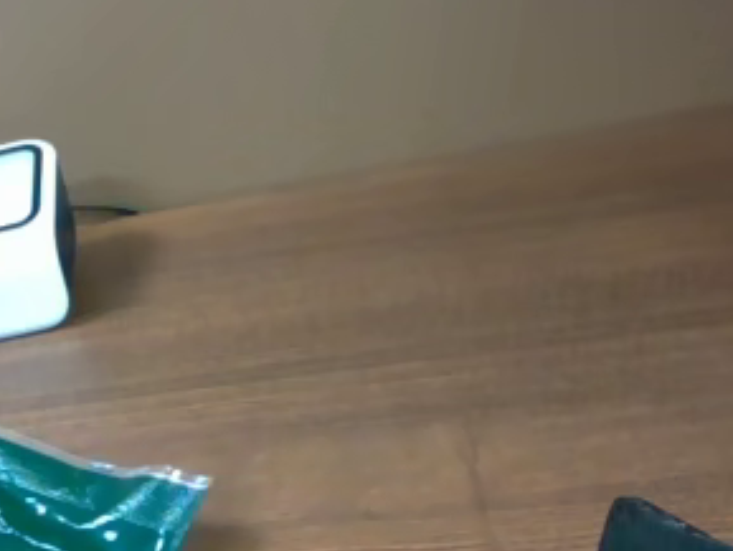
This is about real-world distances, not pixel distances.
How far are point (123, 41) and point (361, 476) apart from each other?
35.7cm

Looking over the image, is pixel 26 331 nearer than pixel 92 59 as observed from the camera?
Yes

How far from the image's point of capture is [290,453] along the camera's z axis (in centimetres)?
37.4

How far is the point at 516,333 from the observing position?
0.433 metres

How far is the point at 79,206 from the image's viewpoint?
611 millimetres

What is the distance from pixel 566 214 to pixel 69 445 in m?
0.324

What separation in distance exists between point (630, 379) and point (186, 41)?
35.8 cm

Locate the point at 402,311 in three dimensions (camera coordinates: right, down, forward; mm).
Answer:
(17, 19, 462)

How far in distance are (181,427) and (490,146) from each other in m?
0.343

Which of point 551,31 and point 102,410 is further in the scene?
point 551,31

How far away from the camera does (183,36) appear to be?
21.95 inches

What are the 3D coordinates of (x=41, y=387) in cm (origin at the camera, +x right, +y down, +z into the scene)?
(-17.9, 6.3, 43.6)

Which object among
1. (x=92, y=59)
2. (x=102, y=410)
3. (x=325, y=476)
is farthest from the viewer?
(x=92, y=59)

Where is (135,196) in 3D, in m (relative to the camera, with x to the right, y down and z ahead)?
(-0.177, -0.060, 0.614)

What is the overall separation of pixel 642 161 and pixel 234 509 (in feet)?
1.221

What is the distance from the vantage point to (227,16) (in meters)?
0.555

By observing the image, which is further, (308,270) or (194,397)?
(308,270)

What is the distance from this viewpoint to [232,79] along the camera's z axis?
0.579 m

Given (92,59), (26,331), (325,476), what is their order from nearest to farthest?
(325,476), (26,331), (92,59)

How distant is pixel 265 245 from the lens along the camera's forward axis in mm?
546

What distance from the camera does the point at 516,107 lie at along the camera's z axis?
62.1cm

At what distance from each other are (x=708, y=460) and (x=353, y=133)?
1.132ft

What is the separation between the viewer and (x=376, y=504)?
0.343 m
